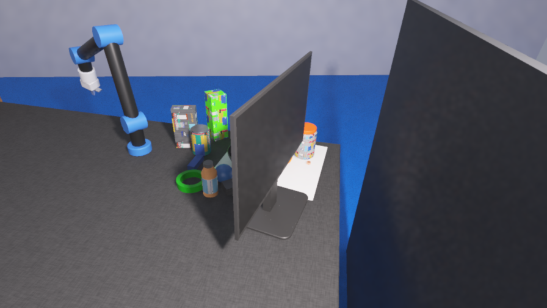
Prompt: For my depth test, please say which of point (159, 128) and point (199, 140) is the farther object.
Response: point (159, 128)

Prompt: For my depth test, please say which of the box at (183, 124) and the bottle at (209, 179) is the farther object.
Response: the box

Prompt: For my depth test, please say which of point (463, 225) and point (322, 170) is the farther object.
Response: point (322, 170)

